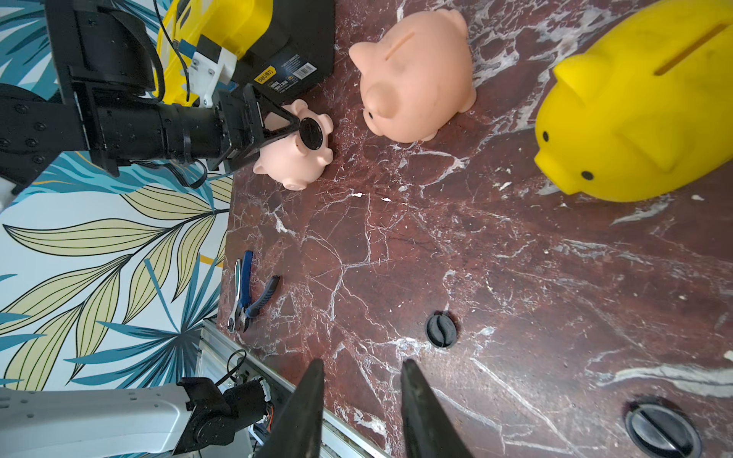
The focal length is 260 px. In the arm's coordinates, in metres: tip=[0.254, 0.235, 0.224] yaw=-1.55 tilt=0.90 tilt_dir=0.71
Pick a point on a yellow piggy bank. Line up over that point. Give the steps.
Yellow piggy bank: pixel (635, 128)
Spot straight below the gripper: (493, 313)
Error right in the picture ≈ 0.099 m
Error up in the picture ≈ 0.105 m
Picture right, in the arm's axes = (cos(yaw), sin(yaw)) = (cos(-1.55), sin(-1.55)) = (0.021, -1.000)
Picture up, in the arm's axes = (-sin(yaw), cos(yaw)) = (1.000, 0.021)
Move = error right × picture right + error up × picture up = 0.099 × (0.021, -1.000) + 0.105 × (1.000, 0.021) = (0.107, -0.097) m
New position = tip + move = (0.254, 0.235) + (0.107, -0.097) = (0.361, 0.138) m
Length of the move = √(0.107² + (-0.097)²) = 0.144 m
Lined up to begin with (within 0.02 m)? 0.144 ≥ 0.02, so no
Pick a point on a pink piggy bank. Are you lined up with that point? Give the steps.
Pink piggy bank: pixel (416, 67)
Spot straight below the gripper: (493, 313)
Error right in the picture ≈ -0.024 m
Error up in the picture ≈ 0.205 m
Picture right, in the arm's axes = (cos(yaw), sin(yaw)) = (cos(-1.55), sin(-1.55)) = (0.021, -1.000)
Picture up, in the arm's axes = (-sin(yaw), cos(yaw)) = (1.000, 0.021)
Move = error right × picture right + error up × picture up = -0.024 × (0.021, -1.000) + 0.205 × (1.000, 0.021) = (0.204, 0.028) m
New position = tip + move = (0.254, 0.235) + (0.204, 0.028) = (0.458, 0.263) m
Length of the move = √(0.204² + 0.028²) = 0.206 m
Lined up (within 0.02 m)? 0.206 ≥ 0.02, so no
